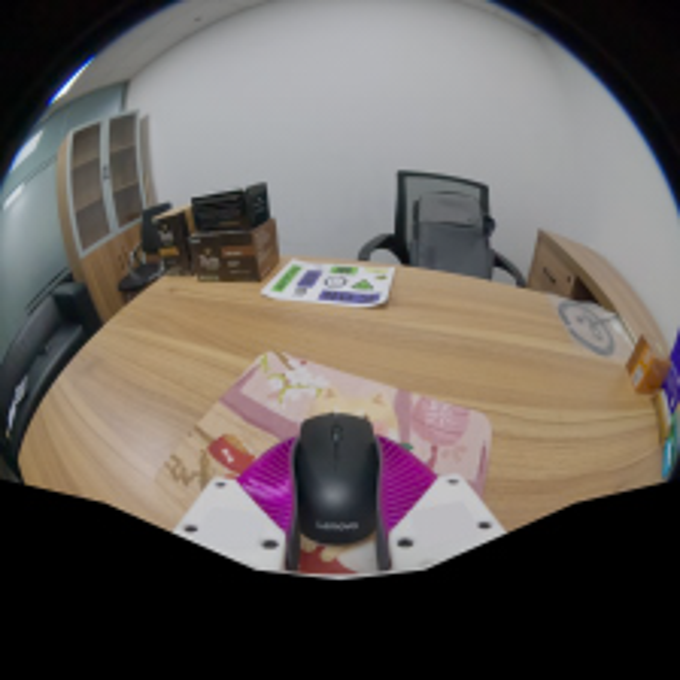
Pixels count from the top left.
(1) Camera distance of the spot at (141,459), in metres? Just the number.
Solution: 0.188
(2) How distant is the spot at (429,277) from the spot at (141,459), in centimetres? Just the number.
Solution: 50.9
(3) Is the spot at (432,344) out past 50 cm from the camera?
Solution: no
